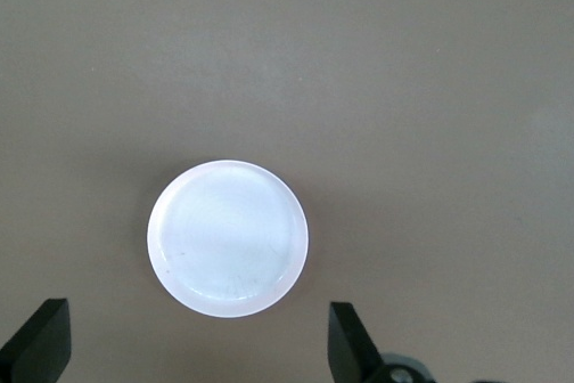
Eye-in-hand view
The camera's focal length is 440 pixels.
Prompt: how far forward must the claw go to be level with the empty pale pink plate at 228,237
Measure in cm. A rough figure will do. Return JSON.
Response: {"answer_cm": 35}

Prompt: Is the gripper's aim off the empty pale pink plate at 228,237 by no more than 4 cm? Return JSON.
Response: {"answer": false}

